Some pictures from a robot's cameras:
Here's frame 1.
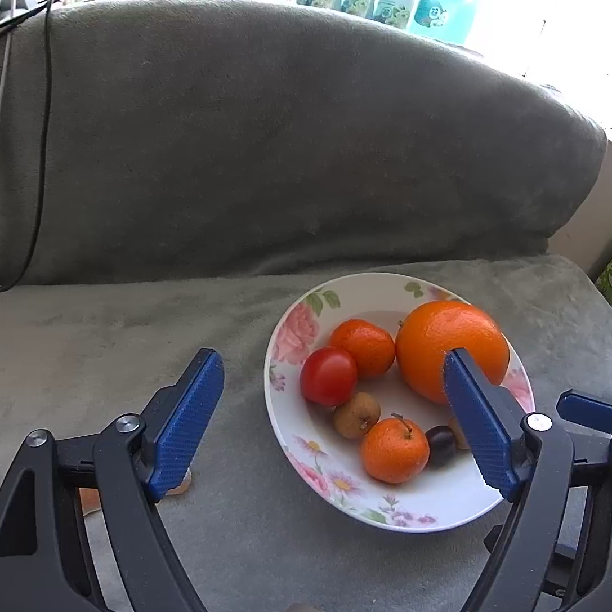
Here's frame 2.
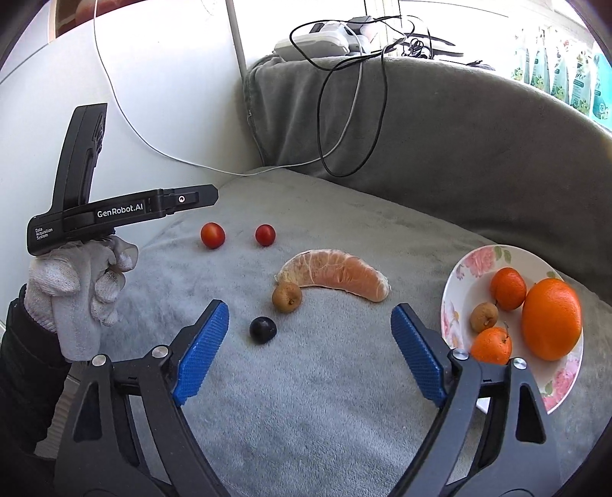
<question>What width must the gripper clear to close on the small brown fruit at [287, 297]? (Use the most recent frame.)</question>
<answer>approximately 27mm</answer>
